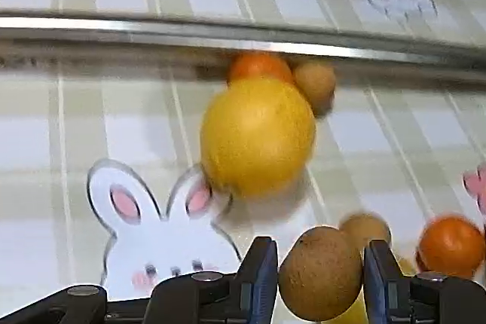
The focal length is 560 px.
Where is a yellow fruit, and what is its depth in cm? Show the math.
Position in the image: (258, 127)
Edges: (258, 77), (258, 195)
Size in pixels = 195 − 77 = 118 px
True size ≈ 5.6 cm
Distance from the camera = focal length × true size / size in pixels = 560 × 5.6 / 118 = 26.6 cm
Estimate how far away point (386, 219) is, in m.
0.306
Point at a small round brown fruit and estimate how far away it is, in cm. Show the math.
Position in the image: (320, 270)
Edges: (293, 313), (348, 240)
Size in pixels = √((348 − 293)² + (313 − 240)²) = 91 px
True size ≈ 2.2 cm
Distance from the camera = focal length × true size / size in pixels = 560 × 2.2 / 91 = 13.5 cm
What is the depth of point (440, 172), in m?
0.346
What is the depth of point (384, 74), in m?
0.377
